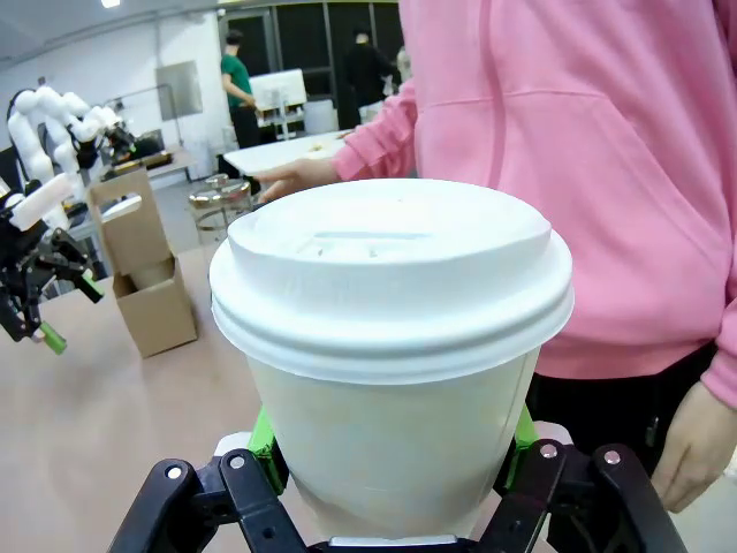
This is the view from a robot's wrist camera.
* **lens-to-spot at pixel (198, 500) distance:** 88 millimeters
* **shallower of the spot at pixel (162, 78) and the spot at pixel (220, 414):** the spot at pixel (220, 414)
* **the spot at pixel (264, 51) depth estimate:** 5658 millimeters
